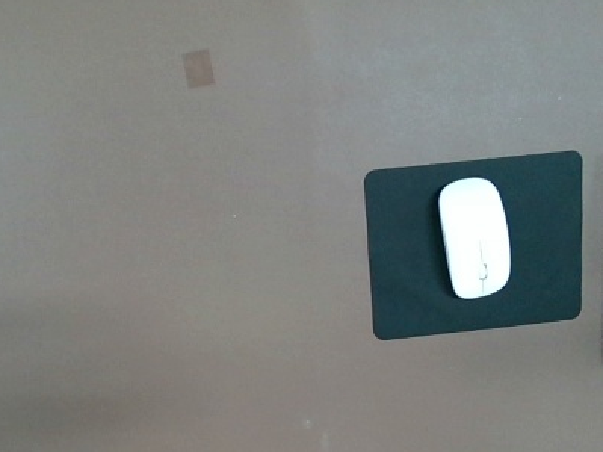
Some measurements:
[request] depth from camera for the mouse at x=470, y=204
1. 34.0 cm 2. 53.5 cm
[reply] 2. 53.5 cm
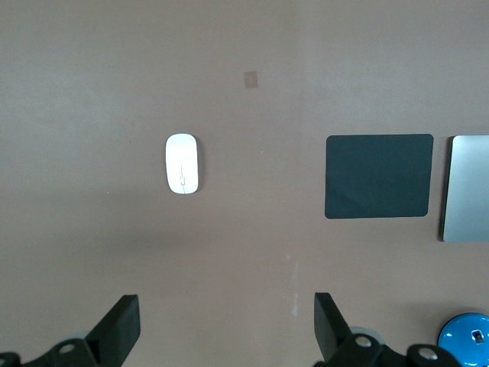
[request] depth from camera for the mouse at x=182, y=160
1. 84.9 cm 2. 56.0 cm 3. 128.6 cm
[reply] 2. 56.0 cm
